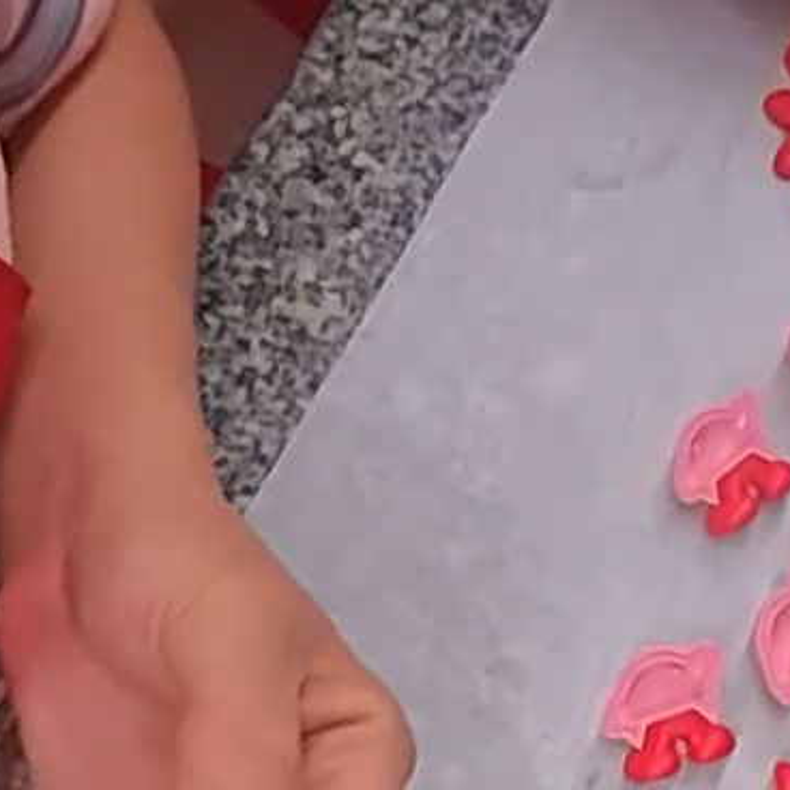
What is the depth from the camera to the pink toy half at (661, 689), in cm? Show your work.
Opposite edges: (604, 710), (718, 710)
True size across the view ~ 3.2 cm
Size in the image = 718 - 604 = 114 px
Focal length ~ 1360 px
Depth = focal length * true size / size in the image = 1360 * 3.2 / 114 = 38.2 cm
